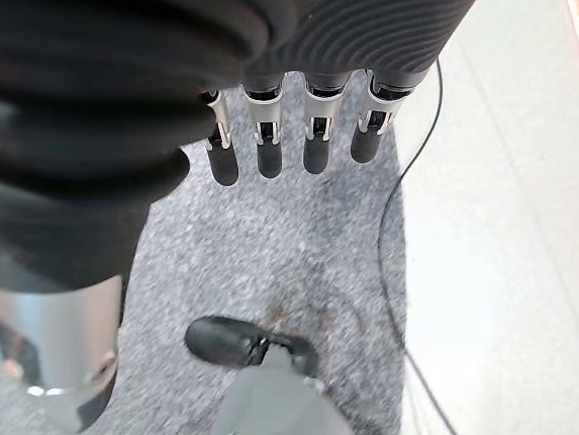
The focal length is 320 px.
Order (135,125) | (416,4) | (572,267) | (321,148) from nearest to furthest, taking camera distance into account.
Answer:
(135,125)
(416,4)
(321,148)
(572,267)

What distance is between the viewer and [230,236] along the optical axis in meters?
0.503

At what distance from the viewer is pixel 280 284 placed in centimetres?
48.8

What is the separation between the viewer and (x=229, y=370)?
1.482 ft

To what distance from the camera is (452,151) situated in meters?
0.589

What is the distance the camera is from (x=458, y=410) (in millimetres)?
480

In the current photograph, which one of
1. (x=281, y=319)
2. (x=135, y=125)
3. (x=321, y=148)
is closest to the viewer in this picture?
(x=135, y=125)

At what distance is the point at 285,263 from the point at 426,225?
25.4 cm

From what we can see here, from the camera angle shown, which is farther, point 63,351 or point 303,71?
point 303,71

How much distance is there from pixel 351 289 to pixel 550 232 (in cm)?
38.3

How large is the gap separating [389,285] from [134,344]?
15.62 inches

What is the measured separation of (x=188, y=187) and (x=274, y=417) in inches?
15.25

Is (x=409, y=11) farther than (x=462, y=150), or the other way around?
(x=462, y=150)

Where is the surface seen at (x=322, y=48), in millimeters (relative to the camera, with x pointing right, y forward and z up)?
(9, 88, 45)

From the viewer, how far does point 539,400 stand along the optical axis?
0.496m

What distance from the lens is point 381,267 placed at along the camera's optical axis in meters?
0.511

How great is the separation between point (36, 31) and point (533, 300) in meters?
0.682

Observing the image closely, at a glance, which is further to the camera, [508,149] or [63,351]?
[508,149]

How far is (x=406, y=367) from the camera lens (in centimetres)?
48.1

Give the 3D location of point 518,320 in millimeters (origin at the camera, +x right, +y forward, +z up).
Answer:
(380, 522, -170)

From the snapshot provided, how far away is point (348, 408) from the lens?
46.1 cm

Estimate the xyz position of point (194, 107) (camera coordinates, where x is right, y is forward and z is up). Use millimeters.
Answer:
(-17, 60, 20)

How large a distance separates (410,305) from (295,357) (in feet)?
0.673
